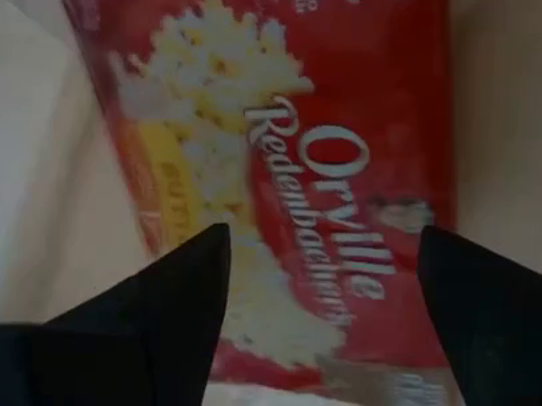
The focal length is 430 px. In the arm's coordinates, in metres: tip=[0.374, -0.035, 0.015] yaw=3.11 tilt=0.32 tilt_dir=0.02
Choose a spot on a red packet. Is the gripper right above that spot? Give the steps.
Red packet: at (288, 139)
Going straight down, the gripper lands at: (349, 206)
Gap right in the image ~ -0.019 m
Gap up in the image ~ 0.020 m
Image right, in the arm's axes = (cos(yaw), sin(yaw)) = (cos(3.11), sin(3.11)) = (-1.000, 0.032)
Image up, in the arm's axes = (-sin(yaw), cos(yaw)) = (-0.032, -1.000)
Move = gap right * image right + gap up * image up = -0.019 * (-1.000, 0.032) + 0.020 * (-0.032, -1.000) = (0.018, -0.021) m
Goal = tip + move = (0.374, -0.035) + (0.018, -0.021) = (0.392, -0.056) m
Length of the move = sqrt(0.018**2 + (-0.021)**2) = 0.028 m
Lined up (within 0.02 m)? 0.028 >= 0.02, so no
